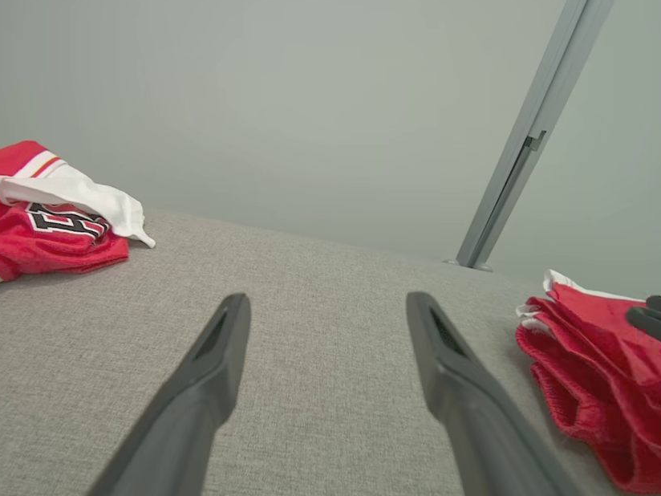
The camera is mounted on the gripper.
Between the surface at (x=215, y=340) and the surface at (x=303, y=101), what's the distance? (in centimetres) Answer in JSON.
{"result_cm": 62.1}

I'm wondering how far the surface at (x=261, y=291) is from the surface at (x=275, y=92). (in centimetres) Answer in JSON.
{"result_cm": 43.5}

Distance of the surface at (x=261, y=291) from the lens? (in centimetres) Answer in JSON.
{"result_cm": 32.0}

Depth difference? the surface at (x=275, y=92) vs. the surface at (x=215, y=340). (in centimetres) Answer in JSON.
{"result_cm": 56.2}

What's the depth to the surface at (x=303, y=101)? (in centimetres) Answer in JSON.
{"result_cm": 65.4}

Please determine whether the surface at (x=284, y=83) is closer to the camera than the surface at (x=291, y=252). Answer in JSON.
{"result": false}

